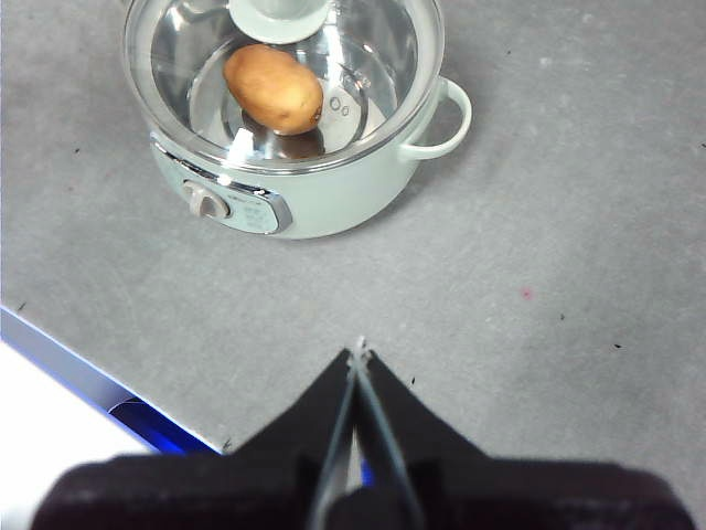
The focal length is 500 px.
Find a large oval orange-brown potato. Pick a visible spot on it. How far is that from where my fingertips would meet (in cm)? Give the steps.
Where the fingertips would meet: pixel (361, 359), depth ~ 13.4 cm
Large oval orange-brown potato: pixel (278, 91), depth ~ 39.4 cm
Ahead = object depth - fingertip depth = 39.4 - 13.4 = 26.0 cm
Right of the fingertips ~ -6.6 cm
Down from the fingertips ~ -16.2 cm
Straight-line distance = sqrt(ahead**2 + right**2 + down**2) = sqrt(26.0**2 + (-6.6)**2 + (-16.2)**2) = 31.3 cm
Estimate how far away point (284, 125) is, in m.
0.408
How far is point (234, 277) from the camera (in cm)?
45.4
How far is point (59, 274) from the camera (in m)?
0.447
